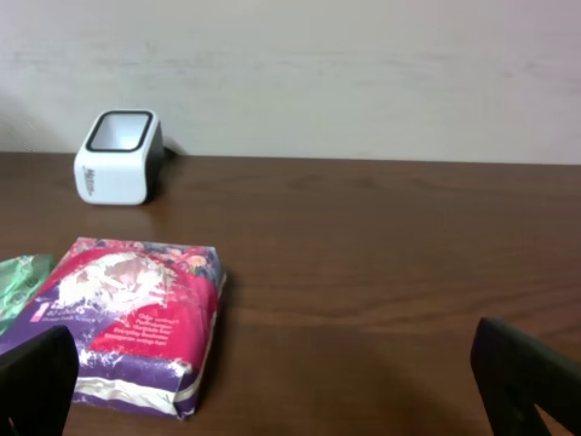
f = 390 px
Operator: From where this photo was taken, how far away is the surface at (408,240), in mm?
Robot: 426 millimetres
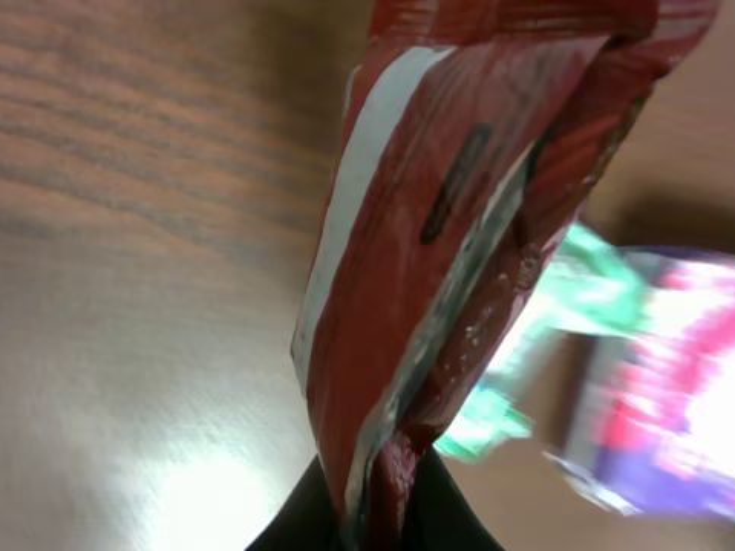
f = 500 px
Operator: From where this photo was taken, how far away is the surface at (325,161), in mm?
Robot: 215 millimetres
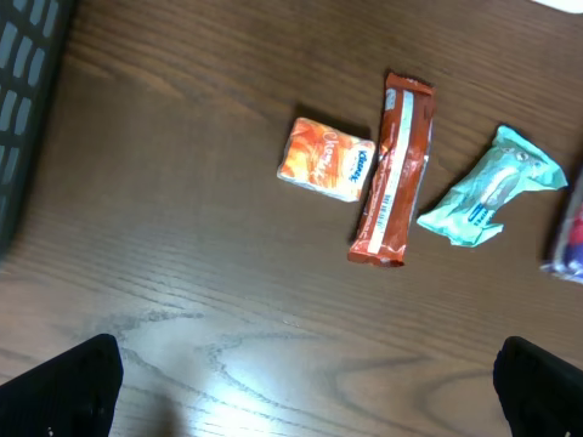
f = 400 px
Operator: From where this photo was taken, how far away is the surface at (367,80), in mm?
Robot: 363 millimetres
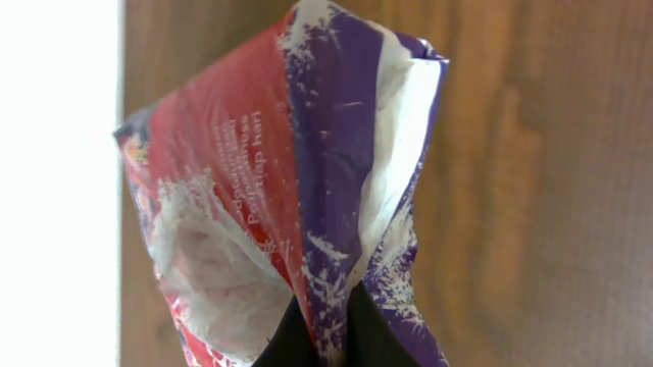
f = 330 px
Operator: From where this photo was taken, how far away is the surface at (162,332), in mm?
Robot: 311 millimetres
